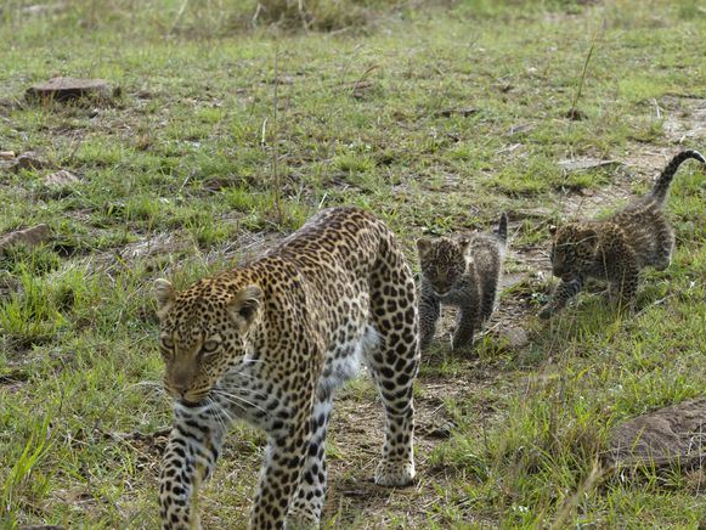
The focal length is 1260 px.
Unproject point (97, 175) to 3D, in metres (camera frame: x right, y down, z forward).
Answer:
(-2.37, -0.83, 11.66)

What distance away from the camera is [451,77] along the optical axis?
15.5 metres

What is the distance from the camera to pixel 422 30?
60.7ft

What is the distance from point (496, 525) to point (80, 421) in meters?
2.62

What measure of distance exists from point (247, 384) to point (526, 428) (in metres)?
1.91

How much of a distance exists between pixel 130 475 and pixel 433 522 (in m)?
1.81

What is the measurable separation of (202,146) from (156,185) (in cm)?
111

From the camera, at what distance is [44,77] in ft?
49.1

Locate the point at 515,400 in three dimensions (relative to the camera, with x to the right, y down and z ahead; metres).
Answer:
(0.99, 0.83, 7.66)

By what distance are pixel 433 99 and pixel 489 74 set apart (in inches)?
61.1

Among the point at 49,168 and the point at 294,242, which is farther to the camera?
the point at 49,168

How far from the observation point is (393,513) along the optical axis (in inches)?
282

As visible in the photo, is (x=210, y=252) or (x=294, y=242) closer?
(x=294, y=242)

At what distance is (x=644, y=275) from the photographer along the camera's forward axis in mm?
10295

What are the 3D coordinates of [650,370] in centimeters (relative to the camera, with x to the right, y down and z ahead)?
(201, 71, 847)

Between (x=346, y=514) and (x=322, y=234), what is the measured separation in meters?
1.61

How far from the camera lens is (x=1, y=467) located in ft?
22.1

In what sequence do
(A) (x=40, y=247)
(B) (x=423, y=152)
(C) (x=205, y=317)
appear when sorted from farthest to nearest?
(B) (x=423, y=152) → (A) (x=40, y=247) → (C) (x=205, y=317)

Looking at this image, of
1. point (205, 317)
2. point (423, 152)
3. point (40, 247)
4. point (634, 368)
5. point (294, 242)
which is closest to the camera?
point (205, 317)

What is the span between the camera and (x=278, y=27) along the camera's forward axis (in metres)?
17.8

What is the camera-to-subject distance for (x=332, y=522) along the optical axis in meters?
6.19

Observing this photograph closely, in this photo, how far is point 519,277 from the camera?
1059 centimetres

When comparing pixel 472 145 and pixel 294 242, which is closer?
pixel 294 242
